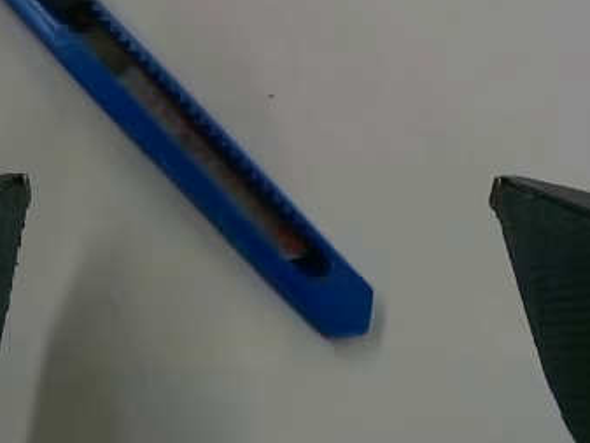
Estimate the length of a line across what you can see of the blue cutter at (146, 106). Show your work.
Actual size: about 1.5 cm
Edges: (122, 130), (174, 80)
Apparent size = sqrt((174 - 122)^2 + (130 - 80)^2) = 72 px
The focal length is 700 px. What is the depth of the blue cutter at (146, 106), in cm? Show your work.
Depth = focal length * actual size / apparent size = 700 * 1.5 / 72 = 14.6 cm
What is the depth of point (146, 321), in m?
0.120
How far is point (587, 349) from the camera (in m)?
0.077
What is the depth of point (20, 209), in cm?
9.7
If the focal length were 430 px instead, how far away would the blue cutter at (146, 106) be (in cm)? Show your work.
Depth = focal length * actual size / apparent size = 430 * 1.5 / 72 = 9.0 cm
